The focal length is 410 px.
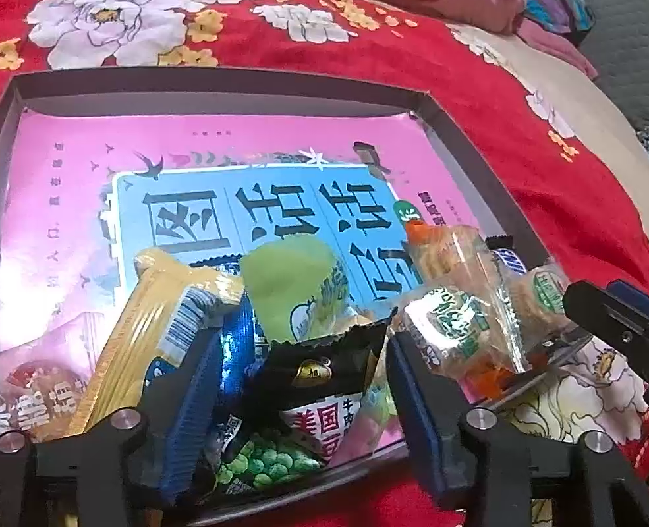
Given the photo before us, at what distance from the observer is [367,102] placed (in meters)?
0.291

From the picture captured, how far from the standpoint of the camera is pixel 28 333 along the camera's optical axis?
0.423 feet

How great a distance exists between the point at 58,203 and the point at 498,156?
33.4 cm

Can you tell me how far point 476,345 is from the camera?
0.534 feet

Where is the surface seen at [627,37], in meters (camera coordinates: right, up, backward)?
(1.170, 0.822, -1.043)

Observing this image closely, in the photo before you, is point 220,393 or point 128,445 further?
point 220,393

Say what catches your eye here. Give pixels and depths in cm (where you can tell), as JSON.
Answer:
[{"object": "clear candy bag", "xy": [6, 402]}, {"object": "light green packet", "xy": [296, 283], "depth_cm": 12.6}, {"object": "black green-pea packet", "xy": [309, 417], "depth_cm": 10.4}, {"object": "yellow bar", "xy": [145, 330], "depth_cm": 10.2}]

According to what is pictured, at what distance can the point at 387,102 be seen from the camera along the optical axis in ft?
0.970

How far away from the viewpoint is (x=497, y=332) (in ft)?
0.554

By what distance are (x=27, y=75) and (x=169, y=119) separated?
95 millimetres

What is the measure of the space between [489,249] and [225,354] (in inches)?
7.22

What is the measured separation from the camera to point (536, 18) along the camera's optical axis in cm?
110.2

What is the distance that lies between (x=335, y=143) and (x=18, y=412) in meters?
0.238

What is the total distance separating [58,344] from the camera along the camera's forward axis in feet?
0.345

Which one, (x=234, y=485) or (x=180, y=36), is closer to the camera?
(x=234, y=485)

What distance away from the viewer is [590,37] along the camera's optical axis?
46.31 inches

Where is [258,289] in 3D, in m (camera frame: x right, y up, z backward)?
(-0.019, -0.008, -0.119)

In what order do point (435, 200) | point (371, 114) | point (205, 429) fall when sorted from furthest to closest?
point (371, 114)
point (435, 200)
point (205, 429)
